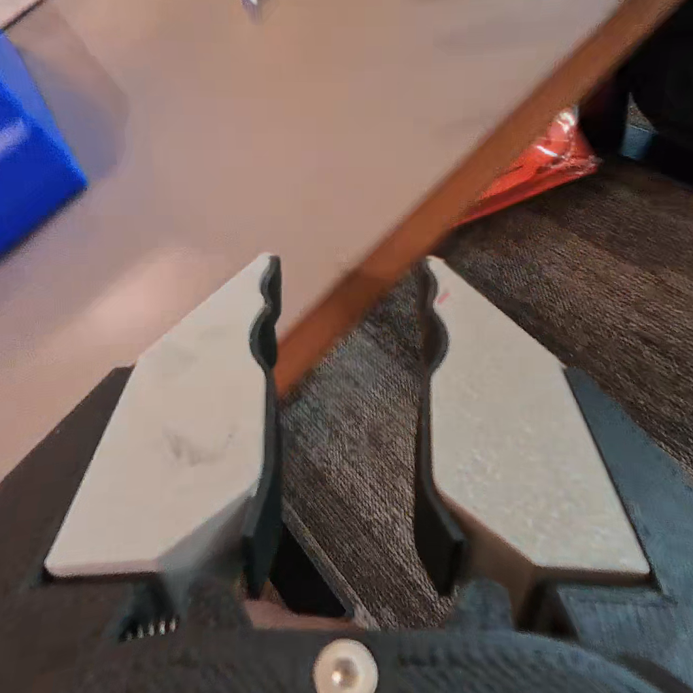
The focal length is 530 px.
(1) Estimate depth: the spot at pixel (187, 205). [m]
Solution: The depth is 0.260 m.
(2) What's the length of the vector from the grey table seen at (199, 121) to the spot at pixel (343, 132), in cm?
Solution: 9.7 cm
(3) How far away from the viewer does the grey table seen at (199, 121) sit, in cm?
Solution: Somewhere near 28.9 cm.
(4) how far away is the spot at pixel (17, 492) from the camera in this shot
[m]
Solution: Around 0.073 m.
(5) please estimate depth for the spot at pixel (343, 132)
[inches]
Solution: 9.6 in from the camera.
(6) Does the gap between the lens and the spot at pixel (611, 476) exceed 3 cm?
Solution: Yes
